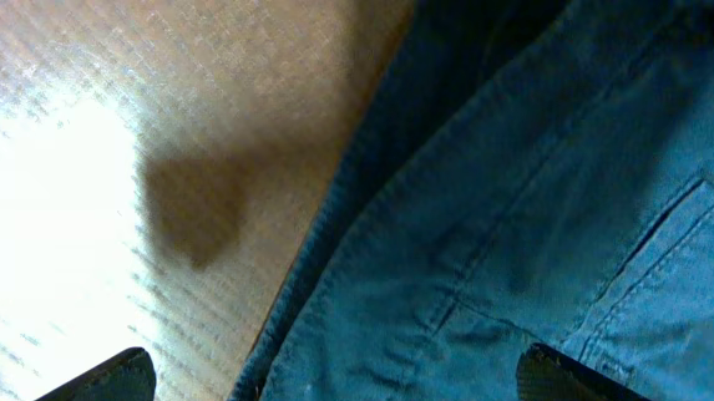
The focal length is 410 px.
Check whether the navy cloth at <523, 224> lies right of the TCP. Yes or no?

Yes.

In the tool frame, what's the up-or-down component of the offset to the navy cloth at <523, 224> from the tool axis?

1.0 cm up.

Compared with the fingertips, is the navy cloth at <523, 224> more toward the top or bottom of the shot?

Top.

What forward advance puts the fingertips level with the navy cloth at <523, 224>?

Approximately 5.6 cm.

